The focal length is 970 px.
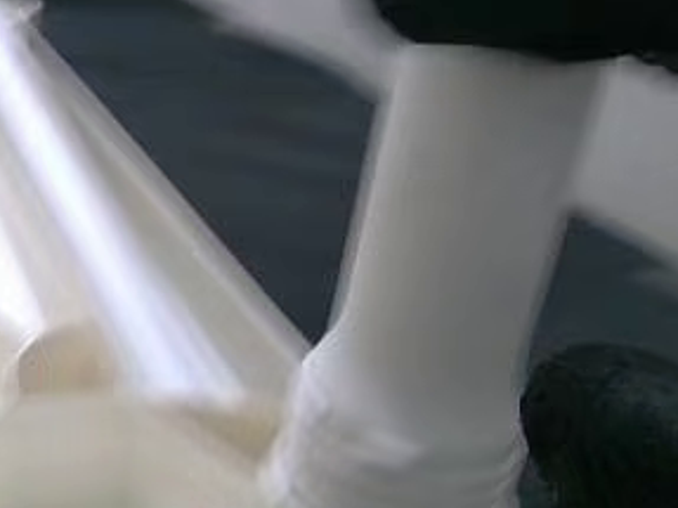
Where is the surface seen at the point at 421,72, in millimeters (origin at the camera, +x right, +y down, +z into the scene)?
(15, -36, 200)

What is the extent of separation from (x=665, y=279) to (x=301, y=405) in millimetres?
323

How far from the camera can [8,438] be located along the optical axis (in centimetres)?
21.0

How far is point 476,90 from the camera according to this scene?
0.637 ft

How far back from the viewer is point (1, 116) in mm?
383

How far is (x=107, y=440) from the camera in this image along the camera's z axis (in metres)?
0.225

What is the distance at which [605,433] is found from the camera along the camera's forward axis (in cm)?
9.1

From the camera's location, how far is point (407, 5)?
0.567 ft

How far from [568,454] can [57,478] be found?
0.507 ft

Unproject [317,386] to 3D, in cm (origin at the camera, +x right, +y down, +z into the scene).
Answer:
(-0.6, 3.1, 22.6)

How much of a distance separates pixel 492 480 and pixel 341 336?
48mm

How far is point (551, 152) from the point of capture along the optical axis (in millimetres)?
201

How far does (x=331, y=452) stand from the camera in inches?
8.73

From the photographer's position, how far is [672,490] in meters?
0.082

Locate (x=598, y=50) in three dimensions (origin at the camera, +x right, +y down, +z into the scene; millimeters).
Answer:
(44, -35, 181)

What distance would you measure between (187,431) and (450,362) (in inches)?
2.62
